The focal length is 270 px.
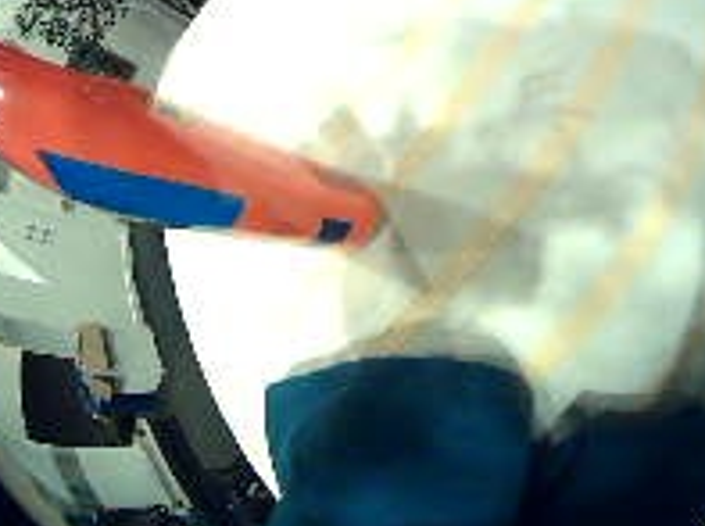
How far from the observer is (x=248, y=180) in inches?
3.33

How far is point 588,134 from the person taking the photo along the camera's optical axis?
0.098 metres

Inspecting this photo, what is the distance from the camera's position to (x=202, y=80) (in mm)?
387

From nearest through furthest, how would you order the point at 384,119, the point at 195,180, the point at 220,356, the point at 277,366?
the point at 195,180
the point at 384,119
the point at 277,366
the point at 220,356

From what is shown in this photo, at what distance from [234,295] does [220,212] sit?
19.7 cm

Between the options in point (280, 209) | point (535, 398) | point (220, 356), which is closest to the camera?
point (280, 209)

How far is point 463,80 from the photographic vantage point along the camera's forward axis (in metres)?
0.135

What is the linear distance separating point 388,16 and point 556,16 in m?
0.145

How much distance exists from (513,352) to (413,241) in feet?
0.272

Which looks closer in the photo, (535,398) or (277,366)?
(535,398)

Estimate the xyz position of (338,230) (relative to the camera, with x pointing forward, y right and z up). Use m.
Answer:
(0.131, -0.007, 0.015)

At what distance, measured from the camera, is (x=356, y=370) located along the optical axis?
137 millimetres

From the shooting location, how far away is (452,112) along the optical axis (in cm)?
14.1

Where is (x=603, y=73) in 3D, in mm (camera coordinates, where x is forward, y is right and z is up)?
(85, 146, 97)

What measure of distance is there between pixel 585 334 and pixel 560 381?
0.027 meters

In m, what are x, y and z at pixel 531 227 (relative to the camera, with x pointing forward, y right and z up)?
(0.120, 0.092, 0.013)

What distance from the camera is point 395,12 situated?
0.533 feet

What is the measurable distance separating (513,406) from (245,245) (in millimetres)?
240

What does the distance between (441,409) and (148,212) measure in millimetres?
128

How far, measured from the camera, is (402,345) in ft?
0.530

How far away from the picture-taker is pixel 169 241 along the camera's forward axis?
373 mm

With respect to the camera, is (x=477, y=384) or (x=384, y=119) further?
(x=384, y=119)

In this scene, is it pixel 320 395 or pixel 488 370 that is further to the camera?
pixel 320 395
